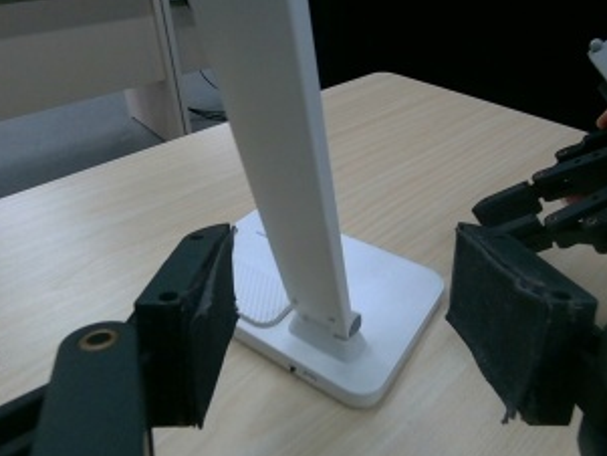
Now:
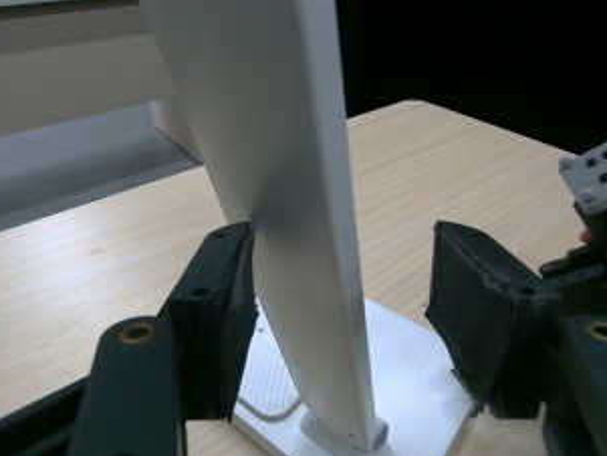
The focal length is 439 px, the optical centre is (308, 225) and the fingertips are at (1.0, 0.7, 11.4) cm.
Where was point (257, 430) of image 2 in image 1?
[254, 336]
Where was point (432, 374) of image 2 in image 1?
[404, 291]
